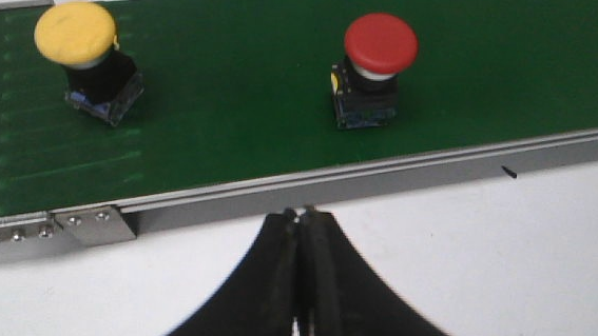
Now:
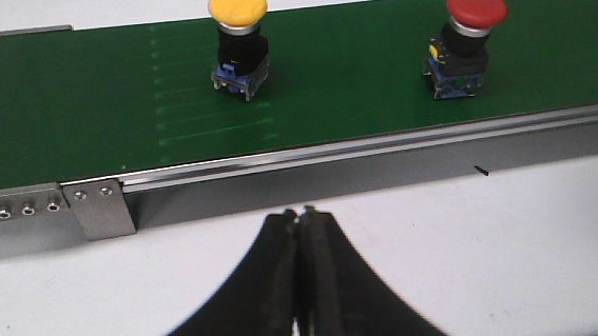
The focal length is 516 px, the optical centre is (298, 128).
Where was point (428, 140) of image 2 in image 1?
[460, 156]
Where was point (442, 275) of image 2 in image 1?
[459, 294]
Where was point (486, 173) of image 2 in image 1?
[514, 175]
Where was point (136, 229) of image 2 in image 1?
[136, 235]
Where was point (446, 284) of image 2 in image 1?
[462, 305]
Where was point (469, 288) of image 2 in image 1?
[486, 309]
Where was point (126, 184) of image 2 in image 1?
[124, 207]
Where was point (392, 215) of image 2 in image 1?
[411, 223]
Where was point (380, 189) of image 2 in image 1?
[398, 191]
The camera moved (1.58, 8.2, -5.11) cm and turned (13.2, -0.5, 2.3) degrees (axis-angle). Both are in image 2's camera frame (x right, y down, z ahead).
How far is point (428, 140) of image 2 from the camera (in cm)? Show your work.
Same point in image 1: (460, 156)
Lens distortion: small
Corrected for the turn = (460, 156) rotated by (-13.2, 0.5, -2.3) degrees = (475, 272)
Shift in y = 272 − 140 = 132 px
Pixels from centre = 272 − 128 = 144 px
Depth = (focal length × move down − pixels from centre × move ahead) ÷ shift = (516 × 8.2 − 144 × (-5.11)) ÷ 132 = (4231.2 − (-735.84)) ÷ 132 = 4967.04 ÷ 132 = 37.6 cm
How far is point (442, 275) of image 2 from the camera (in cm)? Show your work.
Same point in image 1: (459, 294)
Lens distortion: small
Corrected for the turn = (459, 294) rotated by (-13.2, 0.5, -2.3) degrees = (492, 431)
Shift in y = 431 − 275 = 156 px
Pixels from centre = 431 − 128 = 303 px
Depth = (focal length × move down − pixels from centre × move ahead) ÷ shift = (516 × 8.2 − 303 × (-5.11)) ÷ 156 = (4231.2 − (-1548.33)) ÷ 156 = 5779.53 ÷ 156 = 37.0 cm
